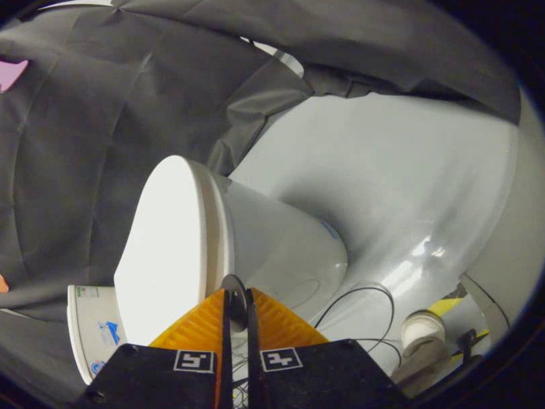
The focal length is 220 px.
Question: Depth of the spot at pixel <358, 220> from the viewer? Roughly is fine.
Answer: approximately 0.45 metres

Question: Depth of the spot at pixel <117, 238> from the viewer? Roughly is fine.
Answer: approximately 0.83 metres

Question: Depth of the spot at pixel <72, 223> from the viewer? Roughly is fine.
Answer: approximately 0.63 metres

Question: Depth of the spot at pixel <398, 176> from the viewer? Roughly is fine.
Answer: approximately 0.40 metres

